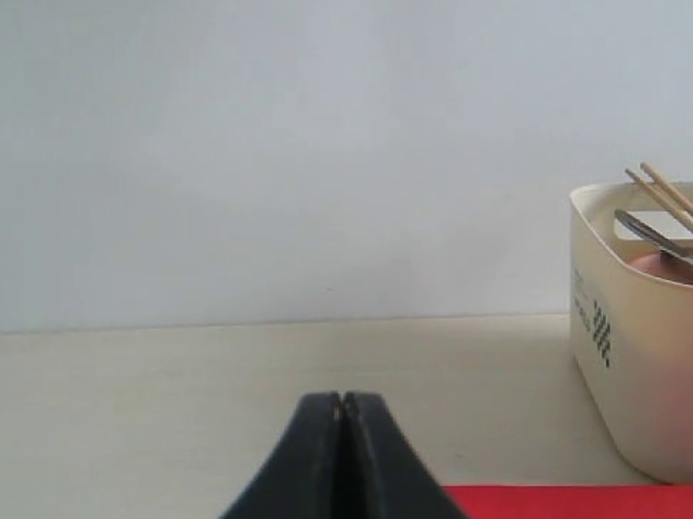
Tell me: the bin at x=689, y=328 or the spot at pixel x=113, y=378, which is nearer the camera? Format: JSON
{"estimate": "bin at x=689, y=328"}
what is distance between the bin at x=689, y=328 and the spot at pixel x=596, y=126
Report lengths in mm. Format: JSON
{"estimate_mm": 274}
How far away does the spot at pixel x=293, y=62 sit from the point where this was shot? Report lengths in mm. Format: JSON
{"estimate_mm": 614}
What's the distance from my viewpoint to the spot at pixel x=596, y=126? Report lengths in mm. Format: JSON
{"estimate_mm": 635}
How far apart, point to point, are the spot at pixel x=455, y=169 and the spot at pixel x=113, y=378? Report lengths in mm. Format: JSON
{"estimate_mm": 361}
